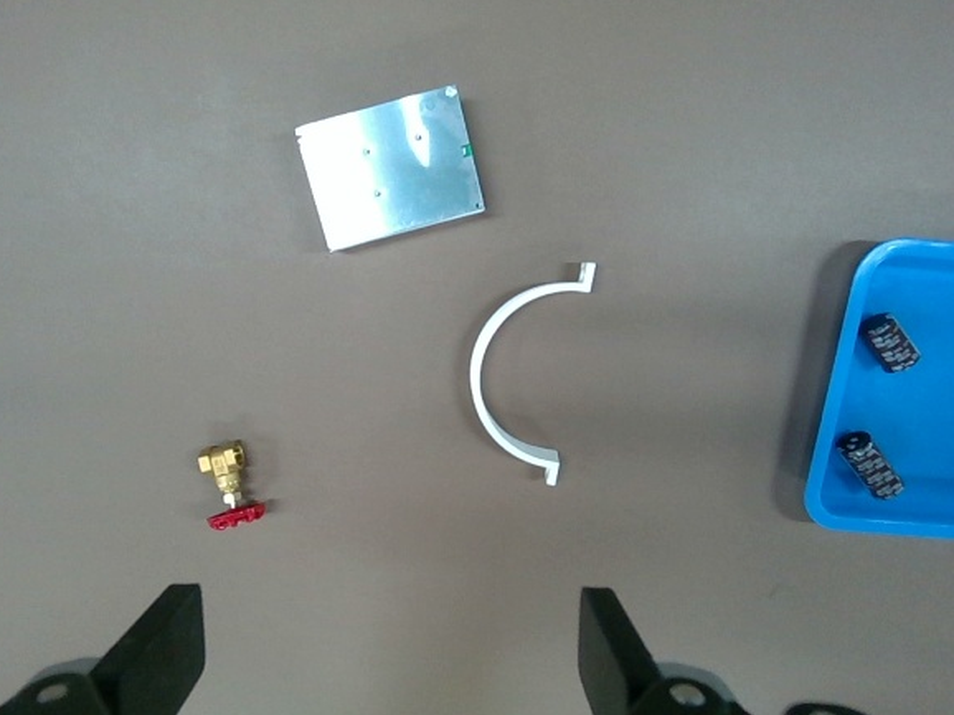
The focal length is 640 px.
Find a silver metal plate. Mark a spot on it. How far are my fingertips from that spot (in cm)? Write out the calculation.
Where the fingertips would meet: at (390, 622), depth ≈ 16.4 cm
Silver metal plate: at (390, 167), depth ≈ 50.5 cm
Forward = object depth − fingertip depth = 50.5 − 16.4 = 34.1 cm
Right of the fingertips ≈ -2.2 cm
Down from the fingertips ≈ -23.0 cm
Total distance = √(forward² + right² + down²) = √(34.1² + (-2.2)² + (-23.0)²) = 41.2 cm
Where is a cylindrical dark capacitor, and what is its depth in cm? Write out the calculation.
Position in the image: (857, 446)
Edge pixels: (846, 432), (892, 497)
Apparent span = √((892 − 846)² + (497 − 432)²) = 80 px
Actual span ≈ 7.2 cm
Distance = focal length × actual span / apparent span = 640 × 7.2 / 80 = 57.6 cm
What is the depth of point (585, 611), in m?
0.144
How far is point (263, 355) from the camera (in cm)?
57.5
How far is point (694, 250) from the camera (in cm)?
55.6
